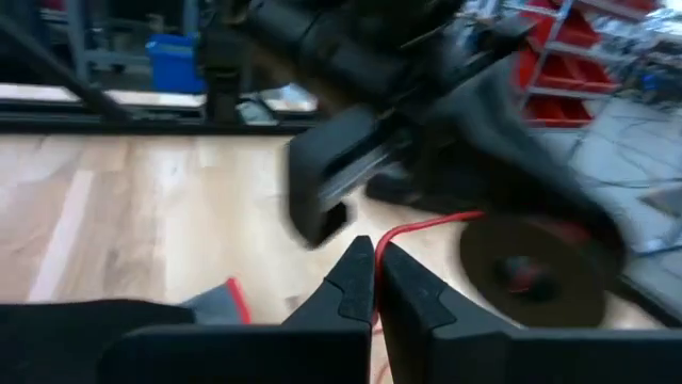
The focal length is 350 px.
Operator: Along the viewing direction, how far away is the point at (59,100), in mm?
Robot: 477
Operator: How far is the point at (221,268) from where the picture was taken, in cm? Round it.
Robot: 31
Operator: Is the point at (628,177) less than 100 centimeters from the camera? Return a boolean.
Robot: false
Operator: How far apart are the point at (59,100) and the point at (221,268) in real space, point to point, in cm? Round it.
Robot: 39
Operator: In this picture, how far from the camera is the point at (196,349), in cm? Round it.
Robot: 3
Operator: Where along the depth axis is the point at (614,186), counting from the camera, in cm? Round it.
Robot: 282
